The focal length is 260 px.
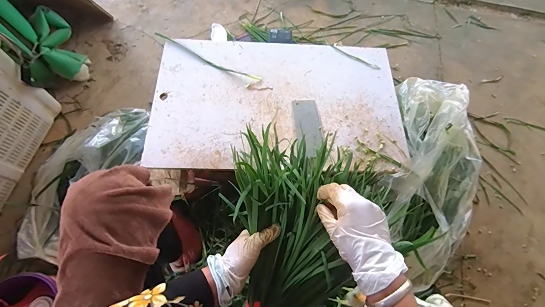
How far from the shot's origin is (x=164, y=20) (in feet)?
3.965

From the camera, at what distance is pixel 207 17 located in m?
1.241

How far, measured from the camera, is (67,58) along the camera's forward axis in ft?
3.307

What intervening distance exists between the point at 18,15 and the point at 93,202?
877mm

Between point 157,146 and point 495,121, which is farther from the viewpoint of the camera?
point 495,121

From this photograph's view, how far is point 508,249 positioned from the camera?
35.81 inches

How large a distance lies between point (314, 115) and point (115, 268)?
0.545 m

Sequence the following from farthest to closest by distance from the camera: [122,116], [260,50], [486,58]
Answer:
[486,58]
[122,116]
[260,50]

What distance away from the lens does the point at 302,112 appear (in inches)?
28.07

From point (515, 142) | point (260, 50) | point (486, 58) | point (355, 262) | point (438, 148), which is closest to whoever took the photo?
point (355, 262)

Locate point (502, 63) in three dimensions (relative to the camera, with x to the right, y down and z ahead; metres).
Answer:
(1.056, -0.413, 1.215)

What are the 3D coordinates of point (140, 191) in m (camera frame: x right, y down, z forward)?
(-0.233, 0.067, 0.469)

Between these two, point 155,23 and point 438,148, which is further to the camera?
point 155,23

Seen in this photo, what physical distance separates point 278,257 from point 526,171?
1131 millimetres

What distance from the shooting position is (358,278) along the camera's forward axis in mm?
322

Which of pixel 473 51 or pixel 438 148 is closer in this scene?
pixel 438 148

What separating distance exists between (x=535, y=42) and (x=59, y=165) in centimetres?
207.7

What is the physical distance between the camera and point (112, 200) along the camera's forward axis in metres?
0.422

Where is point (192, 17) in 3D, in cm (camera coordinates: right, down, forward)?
(-37.2, -63.5, 123.4)

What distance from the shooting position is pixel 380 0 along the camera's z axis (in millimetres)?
1325

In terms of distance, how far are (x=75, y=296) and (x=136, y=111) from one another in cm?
63.2

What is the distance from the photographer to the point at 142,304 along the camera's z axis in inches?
13.85

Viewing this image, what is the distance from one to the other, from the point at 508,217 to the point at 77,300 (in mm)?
1270
